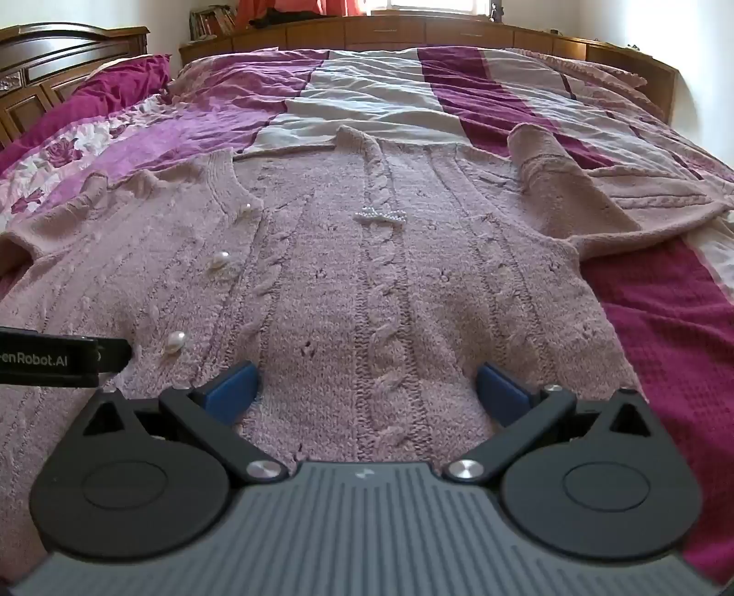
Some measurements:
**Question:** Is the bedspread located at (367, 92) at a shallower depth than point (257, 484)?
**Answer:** No

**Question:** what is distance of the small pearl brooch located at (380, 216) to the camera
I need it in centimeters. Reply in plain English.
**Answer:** Relative to the camera, the small pearl brooch located at (380, 216) sits at a depth of 23.1 centimeters.

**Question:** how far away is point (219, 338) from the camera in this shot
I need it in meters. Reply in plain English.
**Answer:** The distance between the lens and point (219, 338) is 0.155 meters.

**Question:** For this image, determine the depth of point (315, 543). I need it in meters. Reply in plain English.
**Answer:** The distance from the camera to point (315, 543) is 0.040 meters.

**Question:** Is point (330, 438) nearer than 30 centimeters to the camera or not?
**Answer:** Yes

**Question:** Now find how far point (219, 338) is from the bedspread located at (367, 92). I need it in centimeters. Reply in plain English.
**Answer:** As the crow flies, the bedspread located at (367, 92) to point (219, 338) is 62.4 centimeters.

